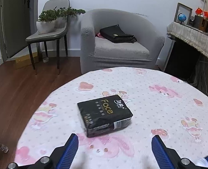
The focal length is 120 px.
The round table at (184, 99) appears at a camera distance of 0.25 m.
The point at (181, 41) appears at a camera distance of 1.16 m.
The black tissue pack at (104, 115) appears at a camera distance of 0.16 m.
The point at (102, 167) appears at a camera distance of 0.13 m.
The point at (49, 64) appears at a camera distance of 1.42 m.
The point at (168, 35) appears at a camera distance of 1.36 m.
